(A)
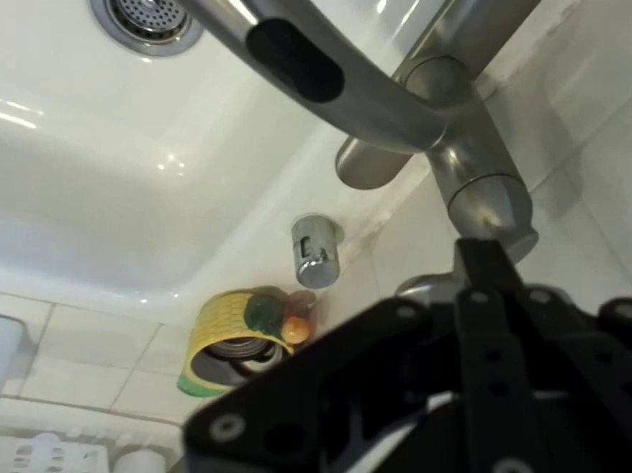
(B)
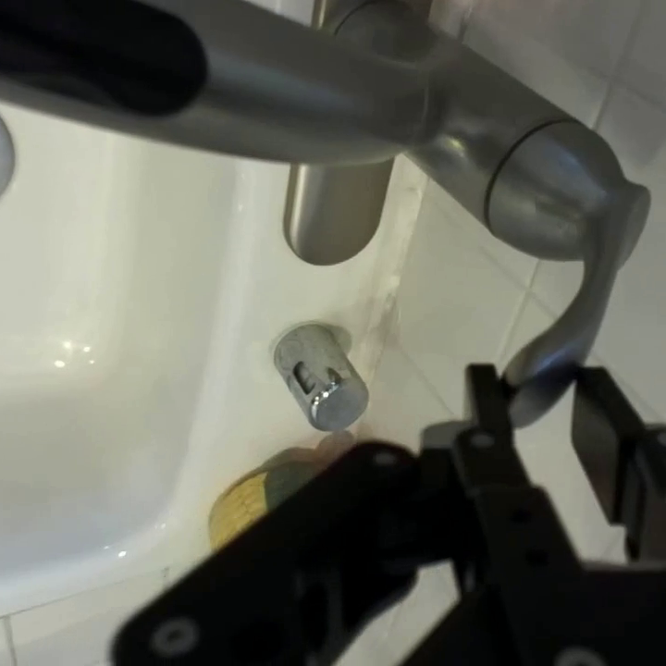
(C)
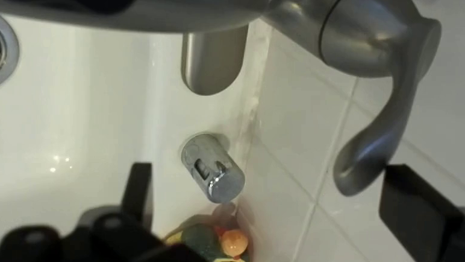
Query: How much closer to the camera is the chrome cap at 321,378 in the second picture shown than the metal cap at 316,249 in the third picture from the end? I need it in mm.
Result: 77 millimetres.
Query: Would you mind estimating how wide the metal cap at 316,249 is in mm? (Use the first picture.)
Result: Roughly 43 millimetres.
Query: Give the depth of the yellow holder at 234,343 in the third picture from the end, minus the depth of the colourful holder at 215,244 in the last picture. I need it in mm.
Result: 97 millimetres.
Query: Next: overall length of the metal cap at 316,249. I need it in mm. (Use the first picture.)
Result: Roughly 77 millimetres.
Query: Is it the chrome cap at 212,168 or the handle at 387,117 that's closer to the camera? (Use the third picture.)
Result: The handle.
